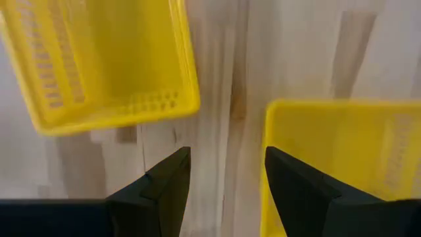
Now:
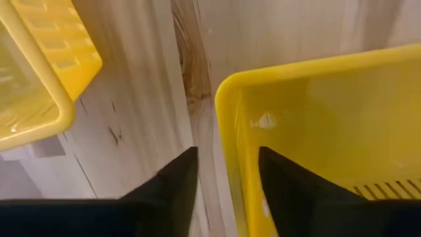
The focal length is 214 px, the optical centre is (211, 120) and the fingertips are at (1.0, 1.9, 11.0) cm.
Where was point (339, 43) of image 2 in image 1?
[323, 94]
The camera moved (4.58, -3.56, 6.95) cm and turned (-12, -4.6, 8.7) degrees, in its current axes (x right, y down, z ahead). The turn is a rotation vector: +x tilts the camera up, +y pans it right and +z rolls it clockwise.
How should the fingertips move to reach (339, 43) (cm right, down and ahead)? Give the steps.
In image 1: (323, 94)
Lens distortion: small, but there's too little parallax to triangulate reliably
Estimated depth ≈ 12.1 cm
Right of the camera = (x − centre x) × depth ÷ focal length = (339 − 211) × 12.1 ÷ 214 = 7.2 cm
Down from the camera = (y − centre y) × depth ÷ focal length = (43 − 120) × 12.1 ÷ 214 = -4.4 cm
Offset = (right, down, depth) − fingertips = (7.2, -4.4, 12.1) − (1.0, 1.9, 11.0) = (6.2, -6.3, 1.1) cm
Would closing now pinch that exact spot? no
